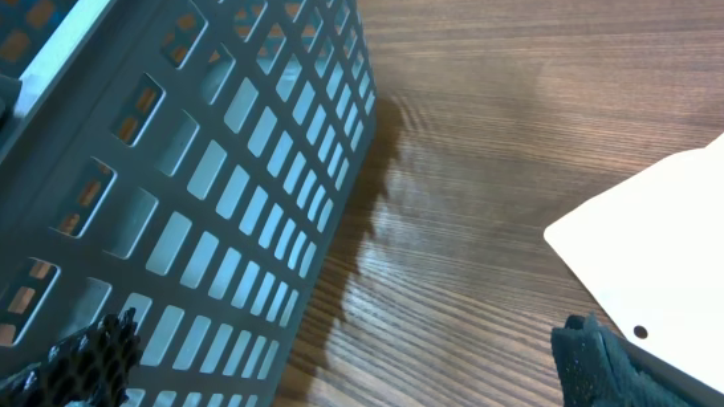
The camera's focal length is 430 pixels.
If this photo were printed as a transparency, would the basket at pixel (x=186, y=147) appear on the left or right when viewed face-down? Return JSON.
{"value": "right"}
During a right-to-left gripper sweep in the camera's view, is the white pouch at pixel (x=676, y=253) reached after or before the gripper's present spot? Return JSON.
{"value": "before"}
